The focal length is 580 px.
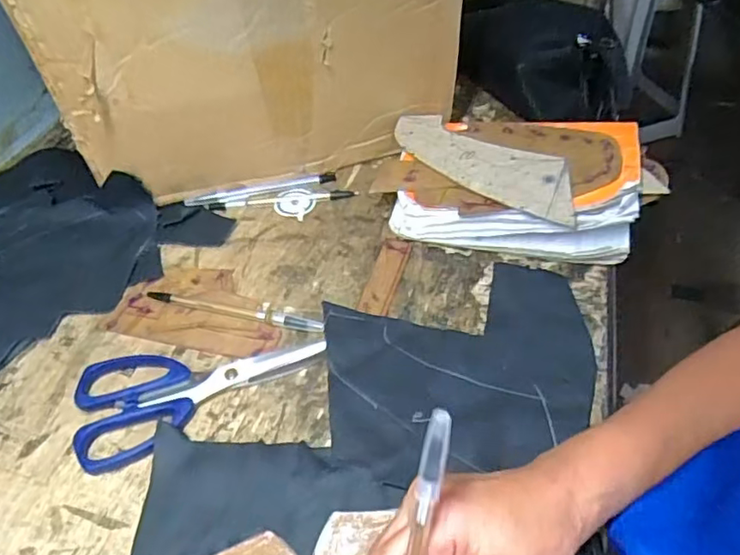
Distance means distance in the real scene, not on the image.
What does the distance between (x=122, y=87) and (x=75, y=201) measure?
15.2 cm

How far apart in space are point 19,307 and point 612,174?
1.617ft

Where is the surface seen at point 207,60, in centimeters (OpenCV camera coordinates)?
(-12.8, -17.1, 45.2)

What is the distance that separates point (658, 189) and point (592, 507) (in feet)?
0.96

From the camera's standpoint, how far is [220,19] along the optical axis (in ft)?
1.42

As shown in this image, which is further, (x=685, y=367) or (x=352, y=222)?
(x=352, y=222)

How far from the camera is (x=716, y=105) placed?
1.72 metres

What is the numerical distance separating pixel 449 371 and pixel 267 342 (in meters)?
0.14

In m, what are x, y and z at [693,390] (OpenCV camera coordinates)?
(0.185, 0.064, 0.338)

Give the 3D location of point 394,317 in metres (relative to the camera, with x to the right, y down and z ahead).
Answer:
(0.019, 0.031, 0.456)

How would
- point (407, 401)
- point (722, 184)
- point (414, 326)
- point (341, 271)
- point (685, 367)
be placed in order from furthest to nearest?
1. point (722, 184)
2. point (341, 271)
3. point (414, 326)
4. point (407, 401)
5. point (685, 367)

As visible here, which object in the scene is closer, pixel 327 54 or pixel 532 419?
pixel 532 419

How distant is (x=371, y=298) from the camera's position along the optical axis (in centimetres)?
47.2

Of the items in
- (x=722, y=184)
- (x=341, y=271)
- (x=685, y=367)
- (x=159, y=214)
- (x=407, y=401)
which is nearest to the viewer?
(x=685, y=367)

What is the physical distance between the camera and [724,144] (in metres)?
1.71

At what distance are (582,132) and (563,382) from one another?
0.22 meters

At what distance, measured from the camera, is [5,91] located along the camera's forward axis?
625 mm

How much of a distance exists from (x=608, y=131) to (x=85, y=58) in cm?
41.9

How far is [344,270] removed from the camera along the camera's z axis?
0.49 m

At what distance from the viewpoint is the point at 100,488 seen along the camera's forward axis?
1.234ft

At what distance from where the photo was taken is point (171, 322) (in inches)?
18.27

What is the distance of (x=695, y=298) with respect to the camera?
1.37 metres

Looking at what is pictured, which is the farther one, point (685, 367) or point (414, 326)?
point (414, 326)
